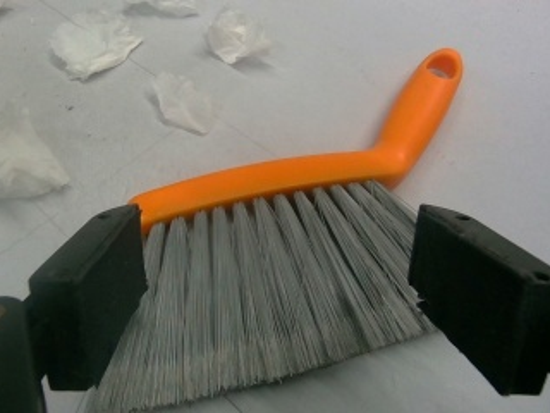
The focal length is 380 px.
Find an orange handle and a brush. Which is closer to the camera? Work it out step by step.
Orange handle: at (382, 164), depth ≈ 15.7 cm
Brush: at (281, 296), depth ≈ 12.6 cm
Comparison: 12.6 < 15.7
Closer to the camera: brush
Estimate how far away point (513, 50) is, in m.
0.238
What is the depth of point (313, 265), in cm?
13.2
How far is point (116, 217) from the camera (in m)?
0.089
